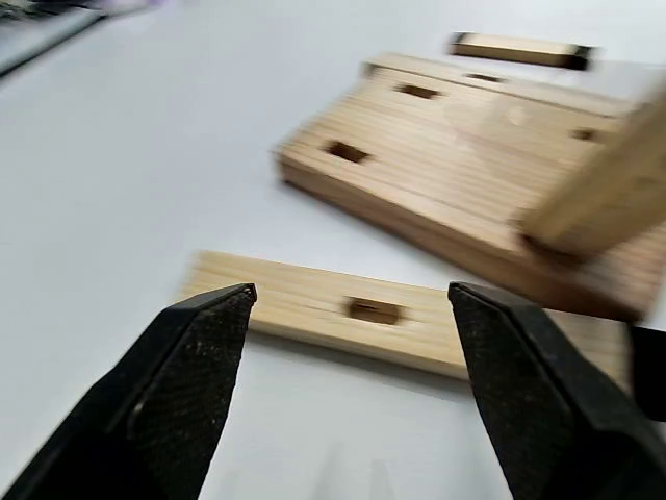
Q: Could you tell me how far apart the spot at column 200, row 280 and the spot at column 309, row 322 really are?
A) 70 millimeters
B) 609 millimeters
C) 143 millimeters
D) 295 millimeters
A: A)
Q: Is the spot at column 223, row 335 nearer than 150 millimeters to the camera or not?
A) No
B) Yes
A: B)
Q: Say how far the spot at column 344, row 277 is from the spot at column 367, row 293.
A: 16 millimeters
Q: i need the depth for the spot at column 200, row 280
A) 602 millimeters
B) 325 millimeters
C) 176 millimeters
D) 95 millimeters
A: C)
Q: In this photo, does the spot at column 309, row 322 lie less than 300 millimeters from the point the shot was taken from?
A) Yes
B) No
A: A)
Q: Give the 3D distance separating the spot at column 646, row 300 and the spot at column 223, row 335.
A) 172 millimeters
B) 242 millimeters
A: A)
